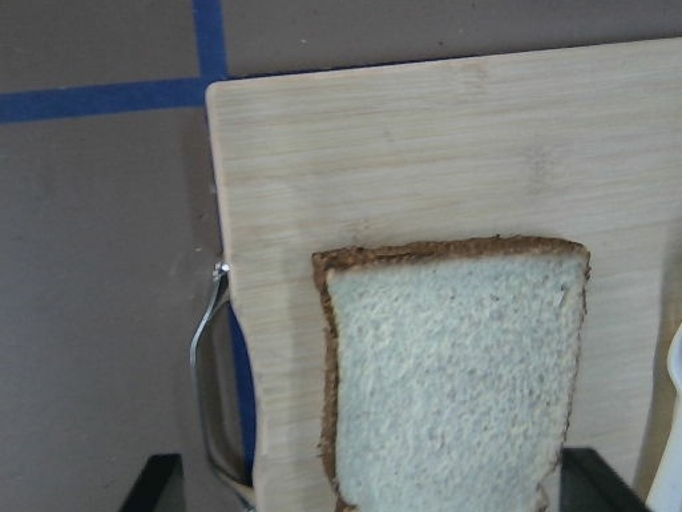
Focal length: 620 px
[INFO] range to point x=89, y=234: 8.7 inches.
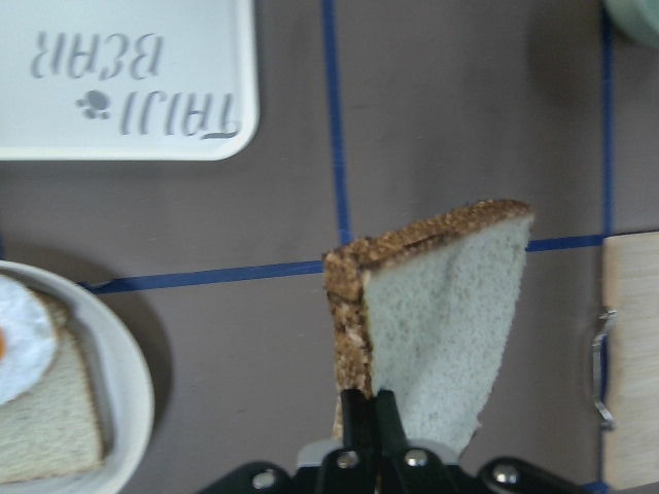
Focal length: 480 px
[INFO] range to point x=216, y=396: 14.5 inches.
